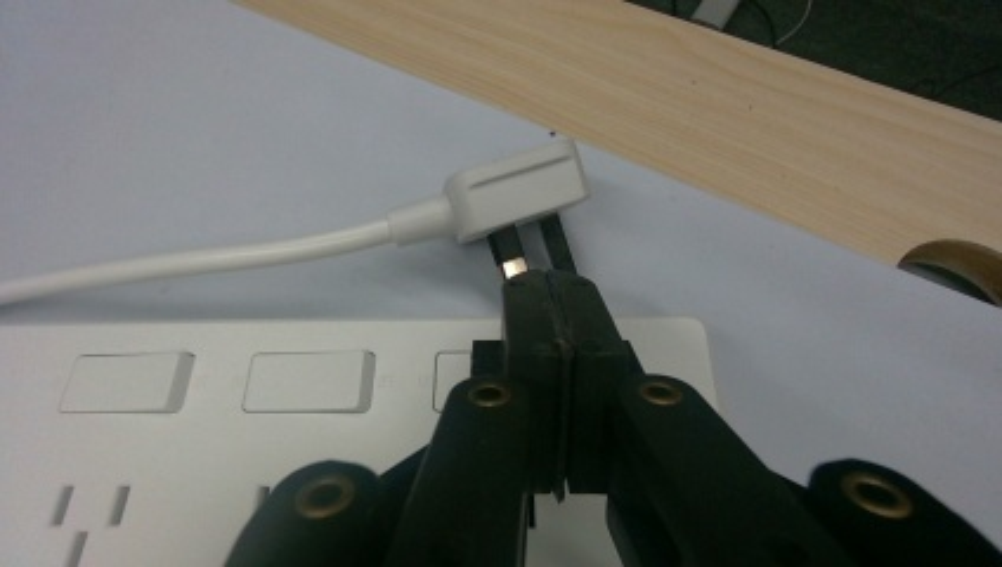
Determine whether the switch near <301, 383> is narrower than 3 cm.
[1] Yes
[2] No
[1]
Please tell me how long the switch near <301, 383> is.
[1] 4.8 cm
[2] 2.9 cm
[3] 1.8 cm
[2]
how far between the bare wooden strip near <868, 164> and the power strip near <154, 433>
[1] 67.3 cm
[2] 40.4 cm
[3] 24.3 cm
[3]
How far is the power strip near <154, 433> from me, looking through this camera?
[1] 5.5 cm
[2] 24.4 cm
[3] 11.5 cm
[3]
